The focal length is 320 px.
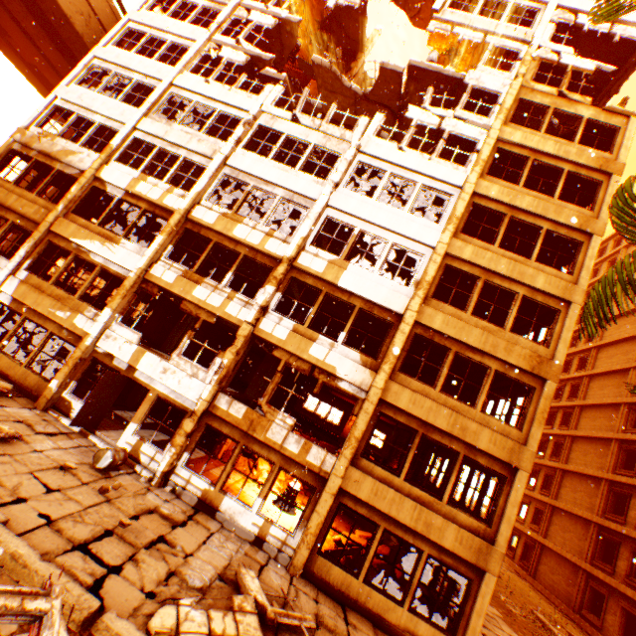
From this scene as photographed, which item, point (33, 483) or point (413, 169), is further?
point (413, 169)

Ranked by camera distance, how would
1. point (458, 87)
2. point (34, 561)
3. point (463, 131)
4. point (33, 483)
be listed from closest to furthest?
point (34, 561) < point (33, 483) < point (463, 131) < point (458, 87)

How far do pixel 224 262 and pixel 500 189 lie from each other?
1341 centimetres

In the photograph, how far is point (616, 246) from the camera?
3741 centimetres

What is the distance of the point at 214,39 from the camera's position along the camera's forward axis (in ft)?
53.8

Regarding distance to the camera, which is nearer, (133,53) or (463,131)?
(463,131)

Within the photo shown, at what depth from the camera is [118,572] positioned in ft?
20.0

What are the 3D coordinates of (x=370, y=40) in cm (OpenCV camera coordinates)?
(368, -1960, 2244)

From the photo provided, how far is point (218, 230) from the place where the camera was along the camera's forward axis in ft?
42.2

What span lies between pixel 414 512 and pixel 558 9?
23.6 meters

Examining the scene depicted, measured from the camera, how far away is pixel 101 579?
18.7 ft

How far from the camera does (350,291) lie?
38.7 ft

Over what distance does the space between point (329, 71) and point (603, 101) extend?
1518 centimetres

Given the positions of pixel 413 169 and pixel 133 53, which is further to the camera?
pixel 133 53

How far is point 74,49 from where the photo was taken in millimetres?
19500

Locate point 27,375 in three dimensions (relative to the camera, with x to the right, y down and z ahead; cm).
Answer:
(-1063, 209, 1162)

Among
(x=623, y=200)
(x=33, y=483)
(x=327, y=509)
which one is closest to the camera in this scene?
(x=623, y=200)

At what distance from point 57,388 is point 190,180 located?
12145mm

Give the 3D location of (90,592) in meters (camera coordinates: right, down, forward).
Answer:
(-3.71, 4.49, 5.19)

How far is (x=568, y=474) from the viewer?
88.0 ft

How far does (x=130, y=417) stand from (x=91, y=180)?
10.6 metres

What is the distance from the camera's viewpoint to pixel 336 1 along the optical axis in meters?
16.8

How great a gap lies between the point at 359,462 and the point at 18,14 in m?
31.2
